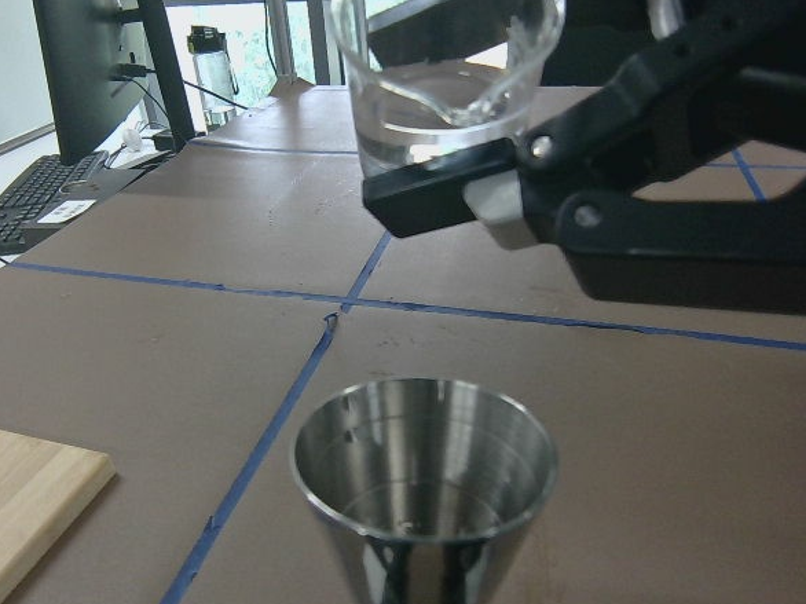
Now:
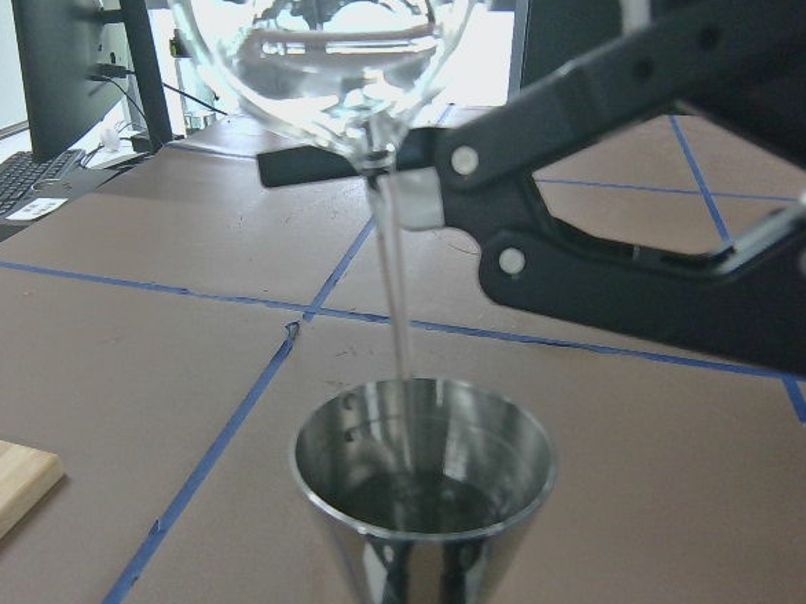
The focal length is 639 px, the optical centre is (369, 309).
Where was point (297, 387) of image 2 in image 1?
[340, 379]
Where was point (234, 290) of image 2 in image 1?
[269, 284]
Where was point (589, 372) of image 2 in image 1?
[636, 353]
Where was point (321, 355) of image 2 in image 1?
[361, 346]
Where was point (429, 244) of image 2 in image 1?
[462, 231]
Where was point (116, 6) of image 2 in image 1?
[134, 5]
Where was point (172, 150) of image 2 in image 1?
[196, 147]
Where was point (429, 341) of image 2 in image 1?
[470, 328]
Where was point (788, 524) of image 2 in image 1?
out of view
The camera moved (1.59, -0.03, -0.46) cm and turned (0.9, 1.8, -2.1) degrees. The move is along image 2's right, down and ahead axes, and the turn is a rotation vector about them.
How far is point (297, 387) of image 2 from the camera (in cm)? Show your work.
Match in image 1: (340, 379)
Lens distortion: small
Corrected for the turn = (340, 379) rotated by (-0.9, -1.8, 2.1) degrees = (317, 388)
Parallax in x = 317 - 297 = 20 px
Pixels from centre = 317 - 369 = -52 px
Depth = (focal length * move right - pixels from centre * move ahead) / parallax = (639 * 1.59 - (-52) * (-0.46)) / 20 = (1016.01 - 23.92) / 20 = 992.09 / 20 = 49.6 cm
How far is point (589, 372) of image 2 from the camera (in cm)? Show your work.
Match in image 1: (636, 353)
Lens distortion: small
Corrected for the turn = (636, 353) rotated by (-0.9, -1.8, 2.1) degrees = (611, 372)
Parallax in x = 611 - 589 = 22 px
Pixels from centre = 611 - 369 = 242 px
Depth = (focal length * move right - pixels from centre * move ahead) / parallax = (639 * 1.59 - 242 * (-0.46)) / 22 = (1016.01 - (-111.32)) / 22 = 1127.33 / 22 = 51.2 cm
